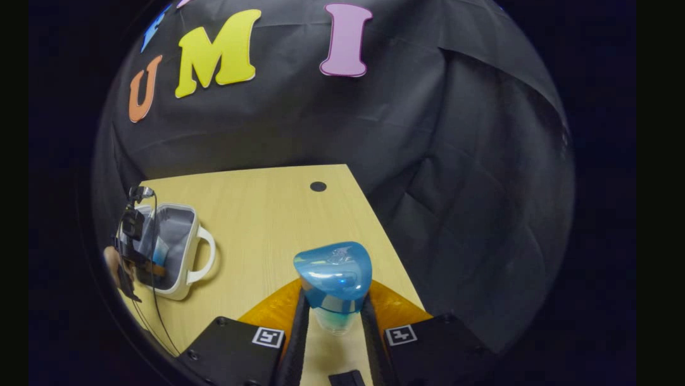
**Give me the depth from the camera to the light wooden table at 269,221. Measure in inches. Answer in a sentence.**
The range from the camera to the light wooden table at 269,221 is 19.1in.

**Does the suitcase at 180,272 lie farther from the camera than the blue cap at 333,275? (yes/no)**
Yes

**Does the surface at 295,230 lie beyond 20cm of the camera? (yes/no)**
Yes

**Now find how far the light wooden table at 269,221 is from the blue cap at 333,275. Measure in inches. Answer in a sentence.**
The direct distance between the blue cap at 333,275 and the light wooden table at 269,221 works out to 17.2in.

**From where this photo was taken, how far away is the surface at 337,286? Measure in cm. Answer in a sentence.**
The z-distance from the camera to the surface at 337,286 is 8.8cm.

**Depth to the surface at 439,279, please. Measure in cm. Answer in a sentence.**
The surface at 439,279 lies at roughly 91.5cm from the camera.

